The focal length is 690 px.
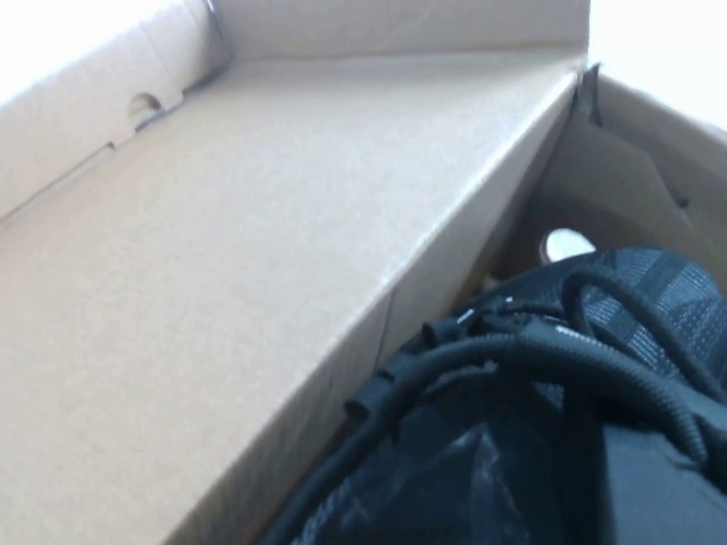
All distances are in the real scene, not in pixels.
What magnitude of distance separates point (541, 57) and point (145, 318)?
0.173 m

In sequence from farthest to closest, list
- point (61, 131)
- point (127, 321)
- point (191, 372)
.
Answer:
point (61, 131) → point (127, 321) → point (191, 372)

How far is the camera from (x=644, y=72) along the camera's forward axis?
25.4cm

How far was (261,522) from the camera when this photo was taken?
19.2 centimetres

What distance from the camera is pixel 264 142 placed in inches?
10.98

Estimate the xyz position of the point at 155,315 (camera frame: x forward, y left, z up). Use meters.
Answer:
(0.207, 0.061, -0.008)

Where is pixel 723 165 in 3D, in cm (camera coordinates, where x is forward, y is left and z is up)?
(24.9, -13.0, 4.4)

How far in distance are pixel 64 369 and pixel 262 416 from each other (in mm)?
71

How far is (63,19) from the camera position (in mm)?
311

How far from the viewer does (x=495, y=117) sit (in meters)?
0.243

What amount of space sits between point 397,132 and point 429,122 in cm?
1.2

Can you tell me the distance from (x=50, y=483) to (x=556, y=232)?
0.764 ft

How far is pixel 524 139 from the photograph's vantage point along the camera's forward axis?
235 millimetres

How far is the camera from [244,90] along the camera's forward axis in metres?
0.333

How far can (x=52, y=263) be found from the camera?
25.4 cm

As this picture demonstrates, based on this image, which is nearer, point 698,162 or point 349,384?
point 349,384

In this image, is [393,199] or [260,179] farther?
[260,179]

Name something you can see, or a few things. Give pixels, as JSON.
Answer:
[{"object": "shoe", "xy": [619, 329]}]
